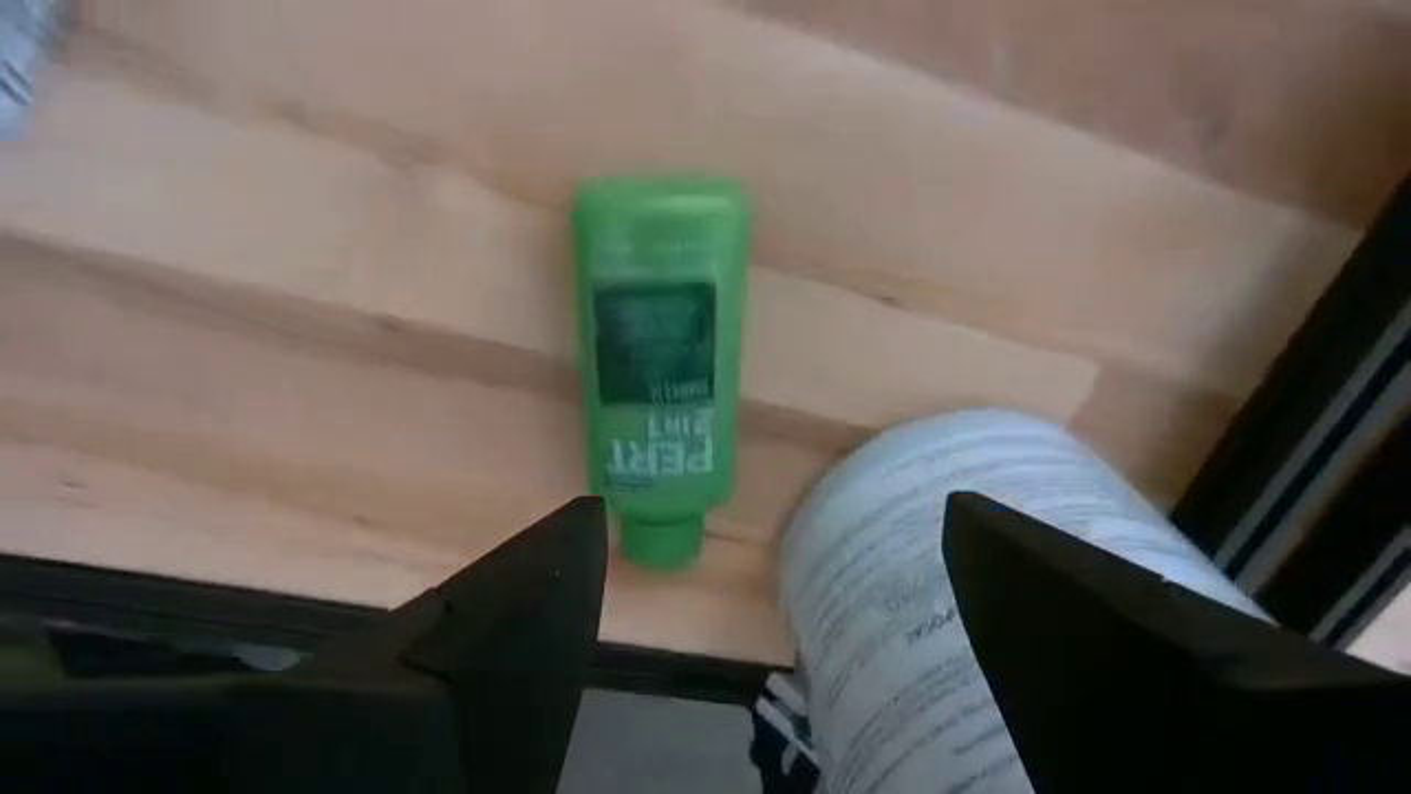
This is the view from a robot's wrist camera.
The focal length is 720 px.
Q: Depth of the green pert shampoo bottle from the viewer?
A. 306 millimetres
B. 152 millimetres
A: B. 152 millimetres
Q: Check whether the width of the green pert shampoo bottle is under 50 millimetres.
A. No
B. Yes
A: B. Yes
